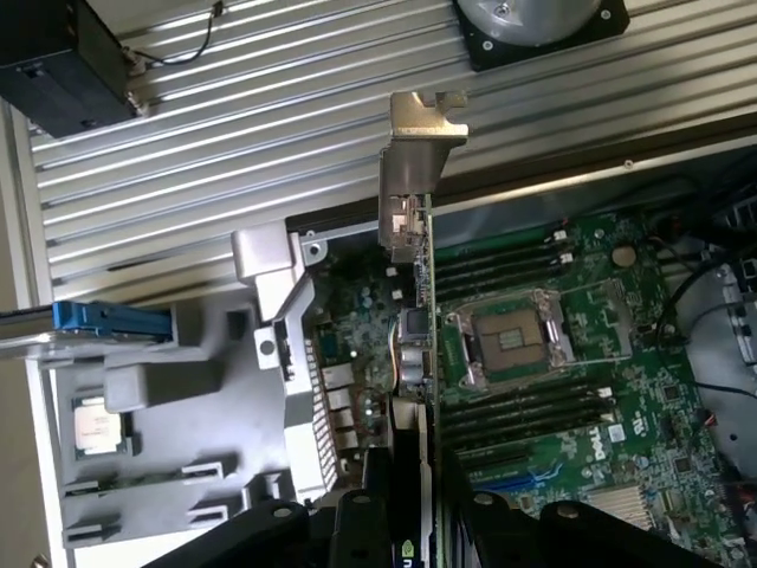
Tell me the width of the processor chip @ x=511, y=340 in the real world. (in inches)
about 2.1 in
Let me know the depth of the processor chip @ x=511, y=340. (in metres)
about 0.400 m
